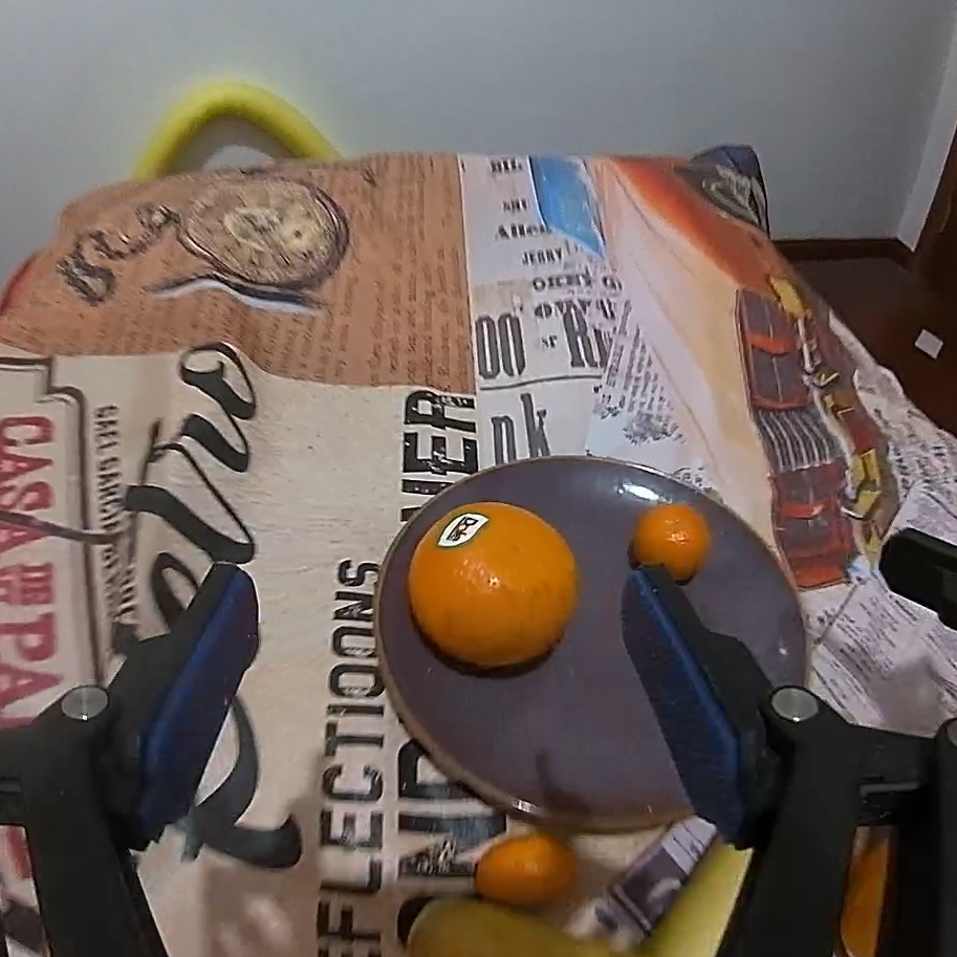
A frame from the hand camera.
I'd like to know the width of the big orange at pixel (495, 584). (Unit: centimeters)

Just about 6.5 centimeters.

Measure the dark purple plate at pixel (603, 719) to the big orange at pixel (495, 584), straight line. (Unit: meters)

Close to 0.078 meters.

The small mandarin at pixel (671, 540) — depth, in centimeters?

Around 28.0 centimeters.

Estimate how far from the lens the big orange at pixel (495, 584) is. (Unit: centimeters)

Looks like 22.7 centimeters.

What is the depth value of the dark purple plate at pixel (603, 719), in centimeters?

It's 23.4 centimeters away.

